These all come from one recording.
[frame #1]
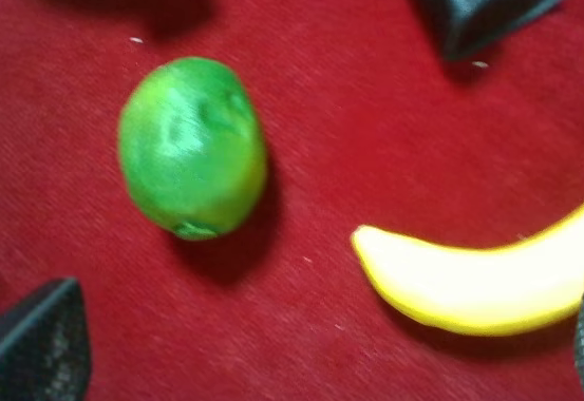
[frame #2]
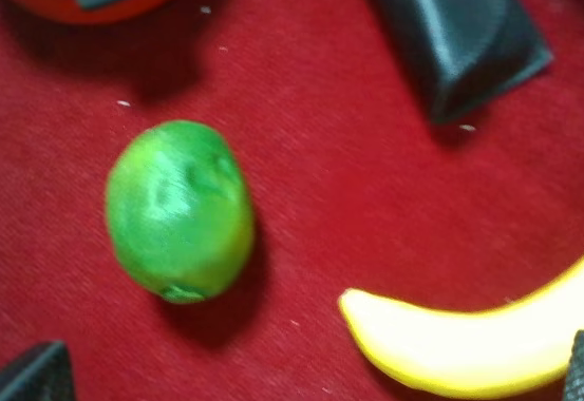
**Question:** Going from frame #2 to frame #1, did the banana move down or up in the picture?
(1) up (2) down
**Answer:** 1

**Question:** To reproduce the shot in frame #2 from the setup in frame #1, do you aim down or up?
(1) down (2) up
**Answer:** 2

